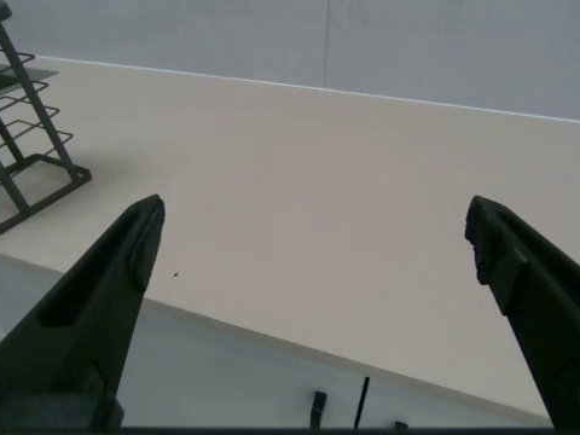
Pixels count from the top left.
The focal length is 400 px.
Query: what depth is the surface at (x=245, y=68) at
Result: approx. 0.842 m
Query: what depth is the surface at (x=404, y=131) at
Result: approx. 0.557 m
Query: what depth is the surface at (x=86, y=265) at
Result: approx. 0.087 m
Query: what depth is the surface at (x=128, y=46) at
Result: approx. 0.925 m
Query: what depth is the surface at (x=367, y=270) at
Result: approx. 0.363 m
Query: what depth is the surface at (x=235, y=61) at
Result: approx. 0.842 m
